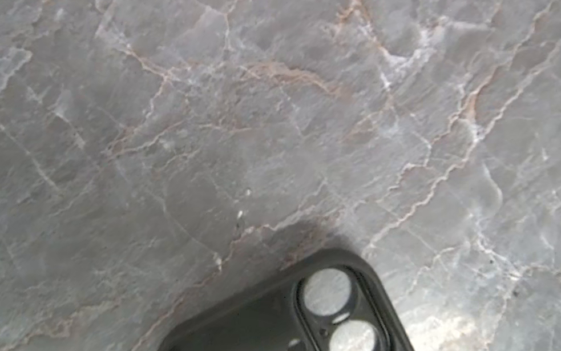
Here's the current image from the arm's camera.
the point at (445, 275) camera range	13 centimeters
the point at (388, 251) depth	13 centimeters
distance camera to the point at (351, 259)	12 centimeters
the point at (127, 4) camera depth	11 centimeters
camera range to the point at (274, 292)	12 centimeters
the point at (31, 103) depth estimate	11 centimeters
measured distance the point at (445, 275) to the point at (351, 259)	3 centimeters
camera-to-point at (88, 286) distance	11 centimeters
